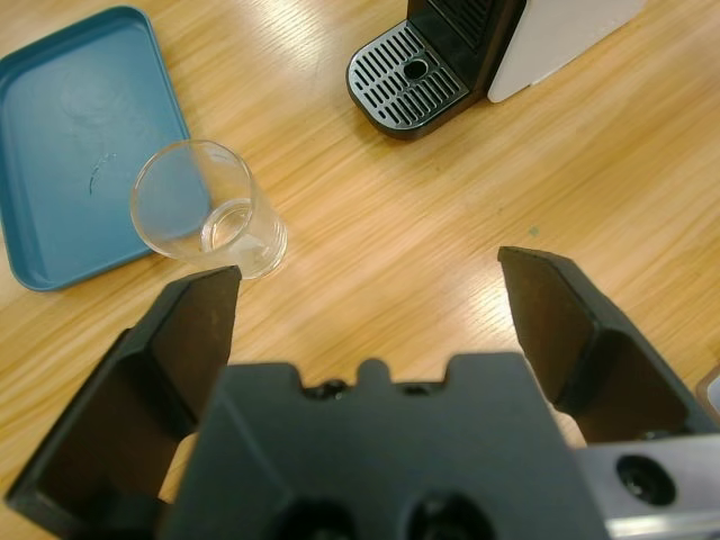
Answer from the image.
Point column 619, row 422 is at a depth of 70 mm.
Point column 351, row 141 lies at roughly 284 mm from the camera.
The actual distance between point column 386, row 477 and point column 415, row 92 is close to 285 mm.
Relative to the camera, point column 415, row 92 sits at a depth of 261 mm.
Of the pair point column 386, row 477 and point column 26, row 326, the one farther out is point column 26, row 326.
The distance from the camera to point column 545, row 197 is 273 mm.
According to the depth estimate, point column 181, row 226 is 248 mm from the camera.
